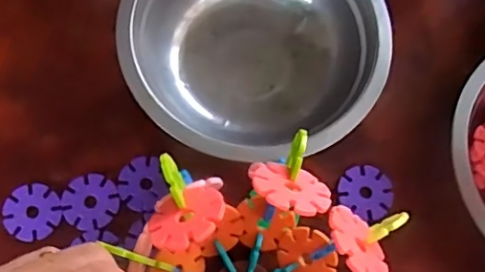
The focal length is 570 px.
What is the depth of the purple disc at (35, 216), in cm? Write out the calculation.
Edge pixels: (0, 212), (62, 212)
True size ≈ 3.4 cm
Apparent size = 62 - 0 = 62 px
Distance = focal length × true size / apparent size = 570 × 3.4 / 62 = 31.3 cm
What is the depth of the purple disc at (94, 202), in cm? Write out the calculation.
Edge pixels: (60, 202), (120, 202)
True size ≈ 3.3 cm
Apparent size = 120 - 60 = 60 px
Distance = focal length × true size / apparent size = 570 × 3.3 / 60 = 31.4 cm
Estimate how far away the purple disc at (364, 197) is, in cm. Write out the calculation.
Edge pixels: (340, 176), (390, 210)
True size ≈ 3.5 cm
Apparent size = √((390 - 340)² + (210 - 176)²) = 60 px
Distance = focal length × true size / apparent size = 570 × 3.5 / 60 = 33.2 cm
